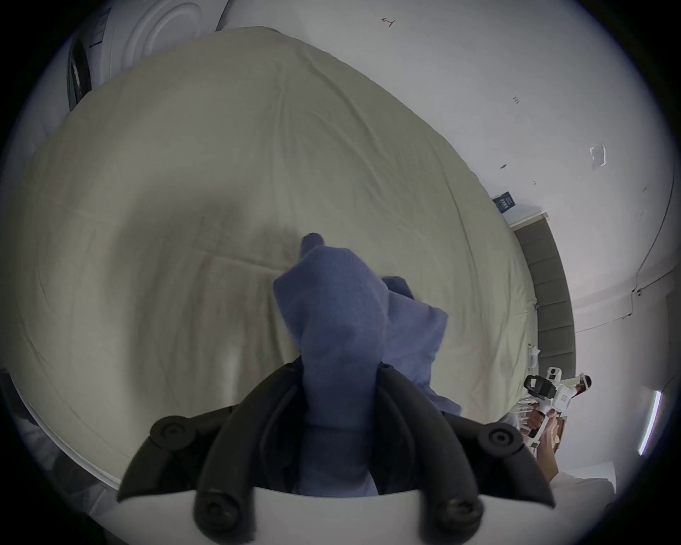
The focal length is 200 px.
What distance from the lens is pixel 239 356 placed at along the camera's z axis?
128 mm

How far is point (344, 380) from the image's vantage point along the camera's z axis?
7.9 cm

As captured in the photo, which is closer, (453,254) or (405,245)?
(405,245)

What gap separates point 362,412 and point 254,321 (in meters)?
0.10

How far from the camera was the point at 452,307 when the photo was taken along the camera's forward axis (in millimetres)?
293

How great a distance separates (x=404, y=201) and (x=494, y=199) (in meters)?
1.27

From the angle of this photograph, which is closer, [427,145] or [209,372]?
[209,372]

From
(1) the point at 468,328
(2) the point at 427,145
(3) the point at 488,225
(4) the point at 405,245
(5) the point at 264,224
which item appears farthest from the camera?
(3) the point at 488,225

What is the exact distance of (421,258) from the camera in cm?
27.5

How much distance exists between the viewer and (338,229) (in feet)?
0.69

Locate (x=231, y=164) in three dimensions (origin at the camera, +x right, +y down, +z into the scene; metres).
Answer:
(-0.108, -0.108, 0.160)

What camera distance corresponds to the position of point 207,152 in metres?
0.15

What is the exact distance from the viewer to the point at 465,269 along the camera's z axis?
36.0cm

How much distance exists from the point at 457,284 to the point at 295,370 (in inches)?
12.97

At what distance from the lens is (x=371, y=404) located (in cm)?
7.7

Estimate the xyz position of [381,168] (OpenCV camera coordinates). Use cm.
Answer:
(6.4, -16.7, 28.8)

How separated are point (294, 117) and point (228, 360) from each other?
0.970ft

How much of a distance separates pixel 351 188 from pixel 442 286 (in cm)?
20.0

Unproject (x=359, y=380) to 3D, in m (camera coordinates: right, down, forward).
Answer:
(0.008, 0.047, 0.080)

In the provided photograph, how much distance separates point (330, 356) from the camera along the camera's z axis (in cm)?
8.3

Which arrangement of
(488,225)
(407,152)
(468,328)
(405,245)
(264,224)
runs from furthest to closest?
(488,225) → (407,152) → (468,328) → (405,245) → (264,224)

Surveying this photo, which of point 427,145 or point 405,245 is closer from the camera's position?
point 405,245

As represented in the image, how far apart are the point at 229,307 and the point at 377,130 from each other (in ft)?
1.33
